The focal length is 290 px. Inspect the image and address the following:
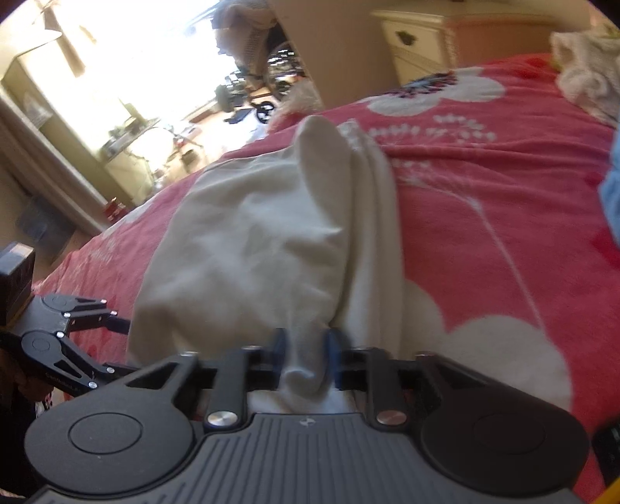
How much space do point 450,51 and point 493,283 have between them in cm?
65.5

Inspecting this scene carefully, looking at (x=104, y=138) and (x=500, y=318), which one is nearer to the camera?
(x=500, y=318)

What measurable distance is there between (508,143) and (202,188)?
1.120 ft

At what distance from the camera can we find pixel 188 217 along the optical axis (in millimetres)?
296

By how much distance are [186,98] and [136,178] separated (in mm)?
1329

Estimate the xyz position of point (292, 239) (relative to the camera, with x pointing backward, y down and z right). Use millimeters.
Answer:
(-206, -18, -11)

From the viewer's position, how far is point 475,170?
0.736 feet

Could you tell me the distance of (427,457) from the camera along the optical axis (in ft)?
0.144

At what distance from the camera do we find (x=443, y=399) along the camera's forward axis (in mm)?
61

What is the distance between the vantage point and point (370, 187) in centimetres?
23.3

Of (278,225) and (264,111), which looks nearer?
(278,225)

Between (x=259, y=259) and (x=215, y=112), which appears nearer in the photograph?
(x=259, y=259)

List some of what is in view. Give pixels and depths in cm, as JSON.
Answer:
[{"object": "garment", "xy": [252, 252], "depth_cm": 22.7}, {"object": "cream dresser", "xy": [418, 42], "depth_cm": 60.1}]

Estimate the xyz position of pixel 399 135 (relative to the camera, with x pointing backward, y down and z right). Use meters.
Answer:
(-0.297, -0.149, 0.105)

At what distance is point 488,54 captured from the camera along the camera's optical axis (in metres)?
0.455

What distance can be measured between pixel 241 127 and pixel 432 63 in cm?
175.8

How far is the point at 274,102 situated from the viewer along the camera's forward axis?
1779mm

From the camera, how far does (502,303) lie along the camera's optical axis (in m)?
0.158
